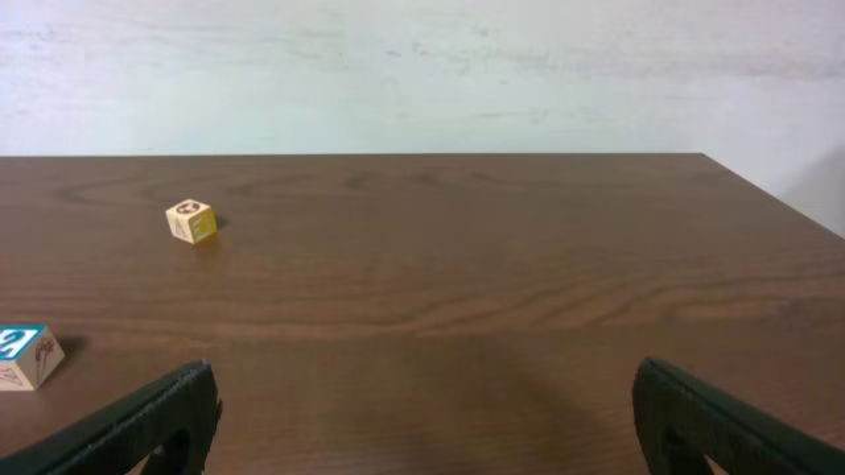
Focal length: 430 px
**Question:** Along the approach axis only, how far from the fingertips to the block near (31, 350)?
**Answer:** 0.144 meters.

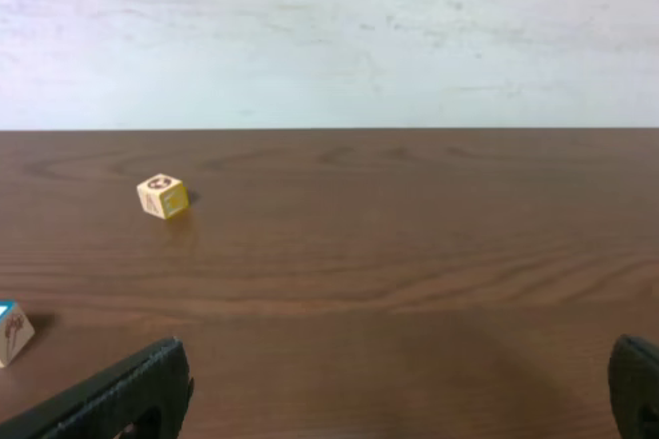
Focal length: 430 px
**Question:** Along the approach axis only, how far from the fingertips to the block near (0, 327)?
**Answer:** 0.143 meters.

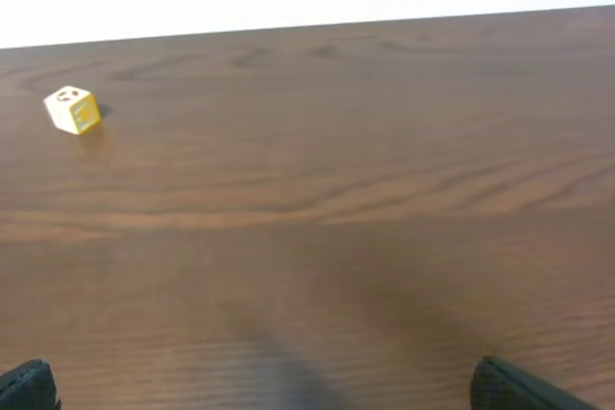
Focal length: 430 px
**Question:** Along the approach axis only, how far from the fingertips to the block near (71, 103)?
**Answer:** 0.315 meters.

